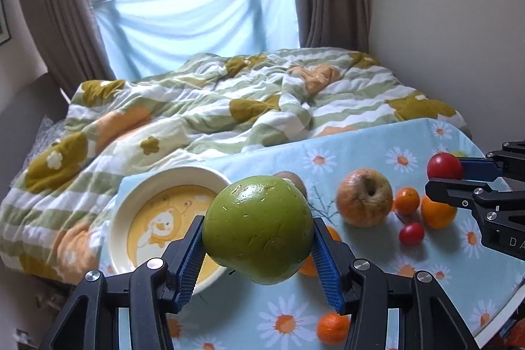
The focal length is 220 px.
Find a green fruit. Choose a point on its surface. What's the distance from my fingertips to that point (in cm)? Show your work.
Where the fingertips would meet: at (258, 222), depth ≈ 13.1 cm
Green fruit: at (257, 230), depth ≈ 8.5 cm
Forward = object depth − fingertip depth = 8.5 − 13.1 = -4.6 cm
Right of the fingertips ≈ 0.0 cm
Down from the fingertips ≈ -0.8 cm
Total distance = √(forward² + right² + down²) = √((-4.6)² + 0.0² + (-0.8)²) = 4.7 cm
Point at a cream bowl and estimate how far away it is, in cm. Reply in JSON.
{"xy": [193, 175], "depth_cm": 32.5}
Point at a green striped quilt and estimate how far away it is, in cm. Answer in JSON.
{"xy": [217, 106], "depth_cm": 75.3}
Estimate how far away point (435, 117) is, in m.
0.497
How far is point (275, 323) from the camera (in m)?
0.195
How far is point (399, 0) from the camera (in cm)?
73.2
